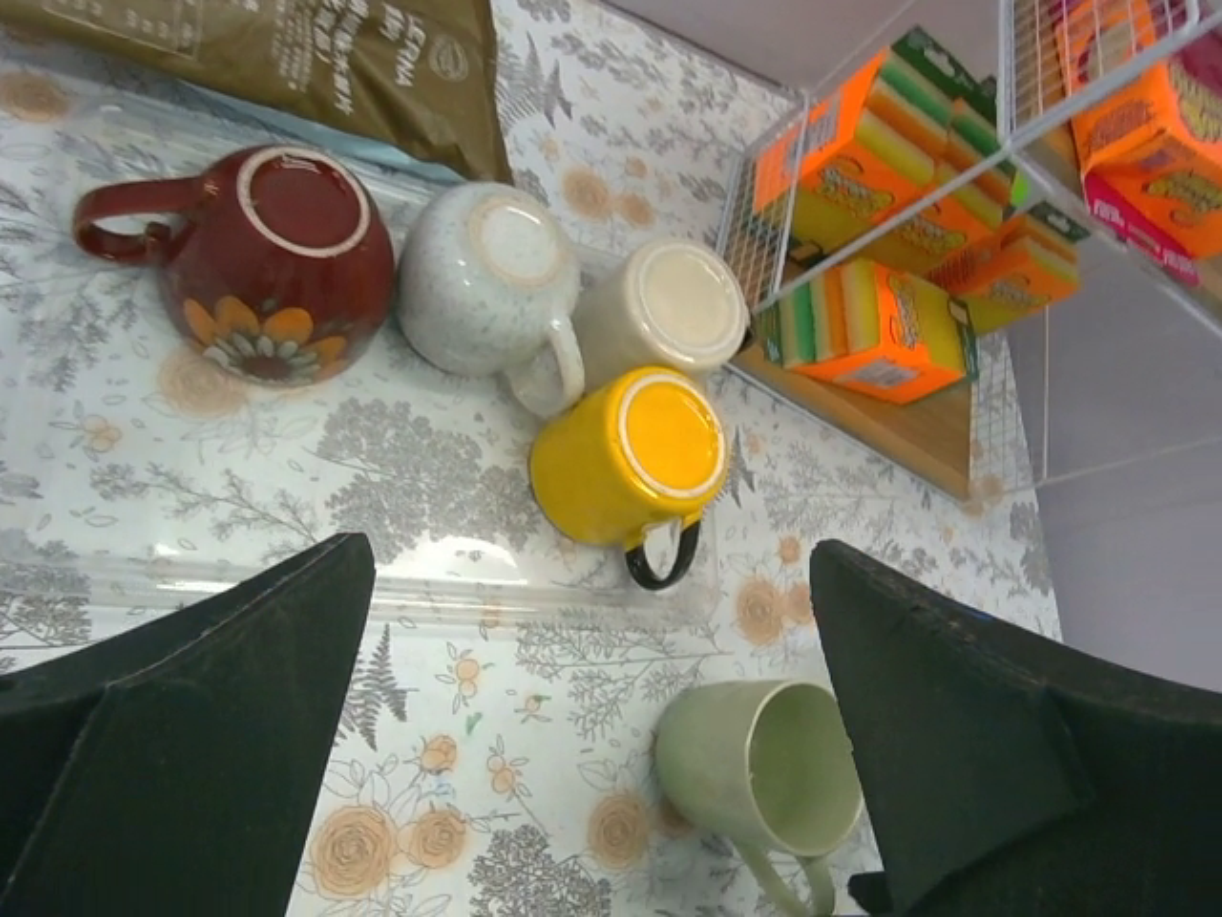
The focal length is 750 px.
### Were the photo reflected across its horizontal midline, where would the green mug near (795, 791) end up, left or right?
A) left B) right
B

### If this photo were rotated 90 degrees counterclockwise, would the green mug near (795, 791) end up nearer the top or bottom?
A) top B) bottom
A

